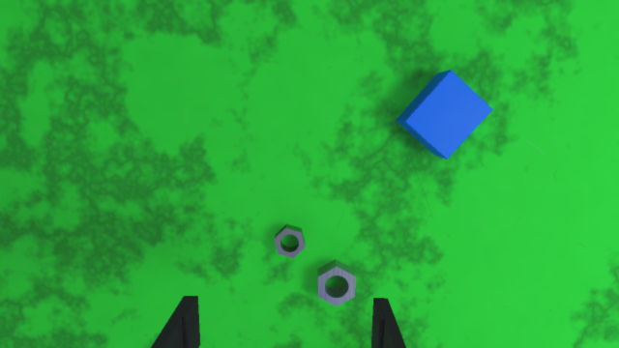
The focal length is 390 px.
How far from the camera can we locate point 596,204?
0.27 m

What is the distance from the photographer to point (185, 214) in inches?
10.75

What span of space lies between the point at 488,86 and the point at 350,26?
0.330ft

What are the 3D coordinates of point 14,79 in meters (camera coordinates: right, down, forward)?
(-0.195, -0.062, 0.257)

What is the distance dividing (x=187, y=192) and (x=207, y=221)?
0.03 metres

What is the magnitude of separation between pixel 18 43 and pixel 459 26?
0.943ft

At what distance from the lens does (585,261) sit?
0.921 feet

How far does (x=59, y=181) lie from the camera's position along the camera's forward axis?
26.9 cm

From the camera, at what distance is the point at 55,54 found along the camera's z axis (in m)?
0.26

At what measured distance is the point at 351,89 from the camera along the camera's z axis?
10.21 inches

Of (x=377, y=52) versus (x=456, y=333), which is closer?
(x=377, y=52)

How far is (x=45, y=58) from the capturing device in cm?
25.5

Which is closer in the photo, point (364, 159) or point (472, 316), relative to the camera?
point (364, 159)

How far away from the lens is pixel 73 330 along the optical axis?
287mm

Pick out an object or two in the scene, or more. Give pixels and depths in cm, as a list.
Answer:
- block (444, 114): 23.8 cm
- nut (287, 249): 27.1 cm

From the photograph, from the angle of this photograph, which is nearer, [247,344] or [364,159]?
[364,159]

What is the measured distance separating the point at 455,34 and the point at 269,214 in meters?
0.17

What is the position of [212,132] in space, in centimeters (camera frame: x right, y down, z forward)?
(-6.6, -2.8, 26.4)
